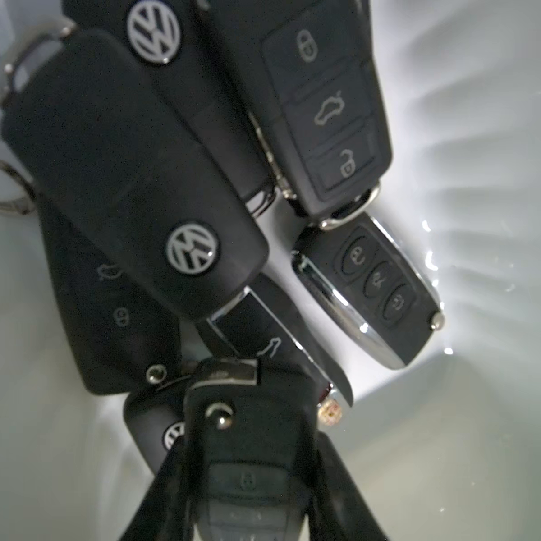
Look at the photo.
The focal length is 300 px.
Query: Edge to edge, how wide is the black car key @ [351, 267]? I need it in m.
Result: 0.029 m.
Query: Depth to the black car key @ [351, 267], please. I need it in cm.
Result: 9.6 cm.
